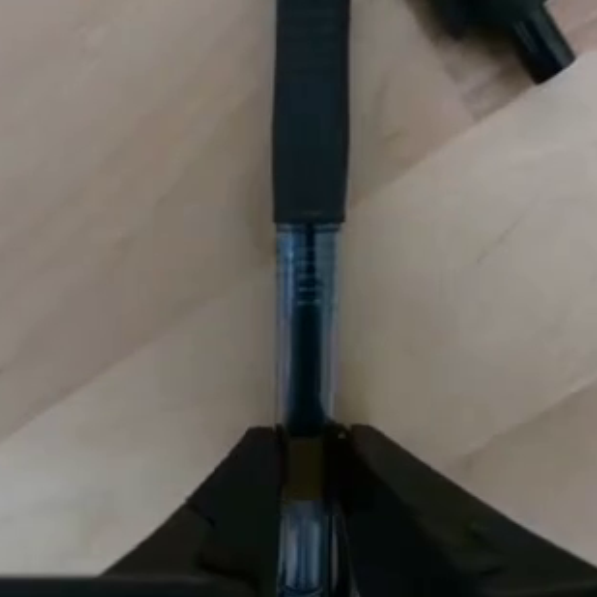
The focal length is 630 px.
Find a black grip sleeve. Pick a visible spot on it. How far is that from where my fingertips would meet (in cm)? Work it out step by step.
Where the fingertips would meet: pixel (308, 445), depth ≈ 10.9 cm
Black grip sleeve: pixel (325, 39), depth ≈ 9.5 cm
Ahead = object depth - fingertip depth = 9.5 - 10.9 = -1.4 cm
Right of the fingertips ≈ 0.1 cm
Down from the fingertips ≈ -6.4 cm
Total distance = sqrt(ahead^2 + right^2 + down^2) = sqrt((-1.4)^2 + 0.1^2 + (-6.4)^2) = 6.6 cm
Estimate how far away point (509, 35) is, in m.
0.093
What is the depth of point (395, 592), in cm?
7.5
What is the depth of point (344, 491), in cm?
9.6
